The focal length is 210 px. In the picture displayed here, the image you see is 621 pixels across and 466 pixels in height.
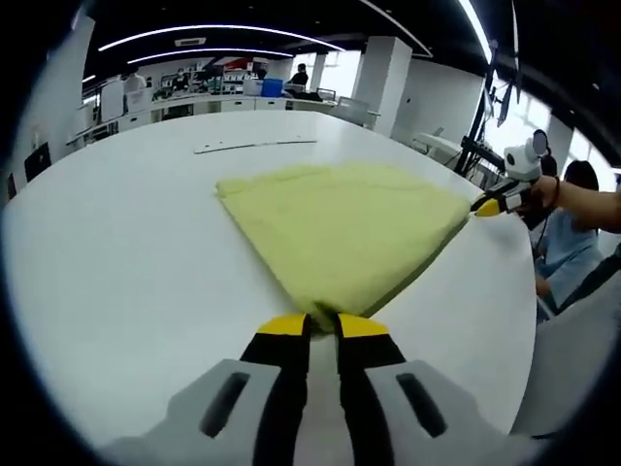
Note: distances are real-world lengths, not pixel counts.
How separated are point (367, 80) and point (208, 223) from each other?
5010 mm

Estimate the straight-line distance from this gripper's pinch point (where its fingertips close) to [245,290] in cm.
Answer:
5.1

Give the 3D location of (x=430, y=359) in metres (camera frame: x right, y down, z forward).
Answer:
(0.079, 0.094, 0.108)

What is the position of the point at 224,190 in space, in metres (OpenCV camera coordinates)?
(-0.114, -0.044, 0.225)

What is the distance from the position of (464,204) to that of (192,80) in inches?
251.76

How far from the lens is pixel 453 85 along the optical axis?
3212mm

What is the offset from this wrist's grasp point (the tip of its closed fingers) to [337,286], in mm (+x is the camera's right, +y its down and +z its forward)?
(15, -8, 18)

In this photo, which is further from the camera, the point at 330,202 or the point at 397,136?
the point at 397,136

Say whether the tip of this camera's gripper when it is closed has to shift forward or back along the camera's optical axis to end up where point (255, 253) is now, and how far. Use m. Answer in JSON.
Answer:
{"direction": "forward", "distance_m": 0.038}

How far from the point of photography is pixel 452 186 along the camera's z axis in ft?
1.453

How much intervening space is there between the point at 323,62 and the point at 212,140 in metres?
6.760

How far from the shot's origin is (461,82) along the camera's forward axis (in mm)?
3020

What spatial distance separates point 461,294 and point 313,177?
0.242 metres

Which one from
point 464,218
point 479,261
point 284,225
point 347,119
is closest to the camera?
point 284,225

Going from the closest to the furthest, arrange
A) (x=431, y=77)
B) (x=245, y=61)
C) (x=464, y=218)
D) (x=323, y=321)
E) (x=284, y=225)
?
(x=323, y=321), (x=284, y=225), (x=464, y=218), (x=431, y=77), (x=245, y=61)

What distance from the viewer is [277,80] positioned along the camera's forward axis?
2026 millimetres

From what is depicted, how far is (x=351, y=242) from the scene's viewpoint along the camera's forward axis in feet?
0.600

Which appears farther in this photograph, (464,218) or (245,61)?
(245,61)

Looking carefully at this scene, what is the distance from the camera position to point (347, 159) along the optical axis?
15.87 inches

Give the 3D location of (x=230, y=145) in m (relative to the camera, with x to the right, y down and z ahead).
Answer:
(-0.185, -0.171, 0.371)

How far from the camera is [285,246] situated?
16.7 centimetres

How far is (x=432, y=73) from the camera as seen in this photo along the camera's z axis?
11.305ft

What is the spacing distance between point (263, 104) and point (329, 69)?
447.4cm

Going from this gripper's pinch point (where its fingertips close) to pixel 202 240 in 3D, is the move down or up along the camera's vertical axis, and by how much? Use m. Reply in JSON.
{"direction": "up", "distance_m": 0.039}

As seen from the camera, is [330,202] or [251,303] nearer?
[251,303]

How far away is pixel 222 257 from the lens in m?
0.152

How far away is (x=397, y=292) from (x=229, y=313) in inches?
5.02
